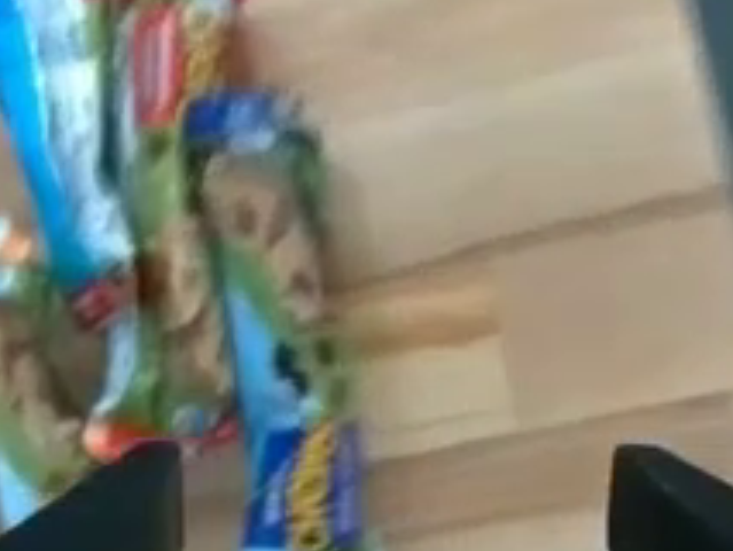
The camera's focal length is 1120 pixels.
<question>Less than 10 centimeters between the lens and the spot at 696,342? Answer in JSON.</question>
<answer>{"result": false}</answer>
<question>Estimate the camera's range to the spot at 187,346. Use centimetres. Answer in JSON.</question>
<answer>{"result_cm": 27}</answer>
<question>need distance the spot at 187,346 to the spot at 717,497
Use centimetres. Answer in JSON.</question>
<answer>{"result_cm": 20}</answer>
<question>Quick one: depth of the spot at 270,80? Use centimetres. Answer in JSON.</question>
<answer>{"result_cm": 30}</answer>
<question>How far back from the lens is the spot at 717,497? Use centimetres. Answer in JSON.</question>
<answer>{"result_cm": 9}</answer>
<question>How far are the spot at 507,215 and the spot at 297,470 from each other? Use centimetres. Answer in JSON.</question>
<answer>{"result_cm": 8}</answer>
